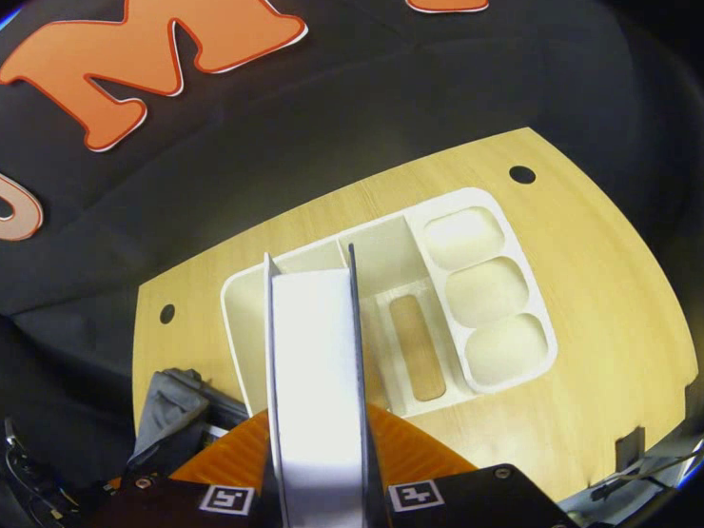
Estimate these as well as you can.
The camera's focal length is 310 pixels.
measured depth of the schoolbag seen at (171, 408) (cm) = 44.5
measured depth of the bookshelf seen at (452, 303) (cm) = 28.8
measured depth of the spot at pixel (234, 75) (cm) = 31.4
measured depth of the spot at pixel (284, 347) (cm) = 11.3
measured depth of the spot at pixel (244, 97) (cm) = 35.5
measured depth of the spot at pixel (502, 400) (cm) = 34.5
